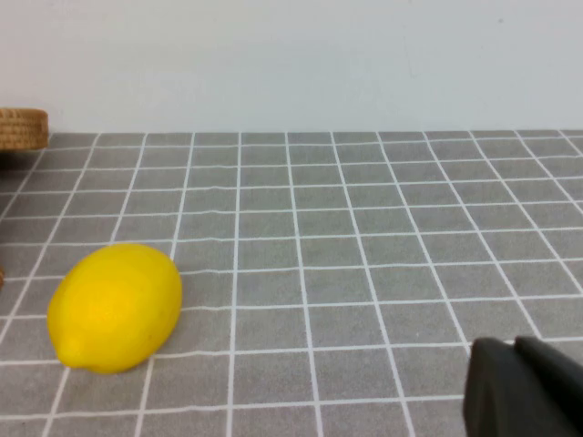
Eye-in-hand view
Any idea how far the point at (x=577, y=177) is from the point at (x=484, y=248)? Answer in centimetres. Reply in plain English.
The distance is about 17.9 centimeters.
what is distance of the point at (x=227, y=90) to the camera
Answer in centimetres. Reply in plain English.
Depth: 58.4 centimeters.
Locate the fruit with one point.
(x=114, y=307)
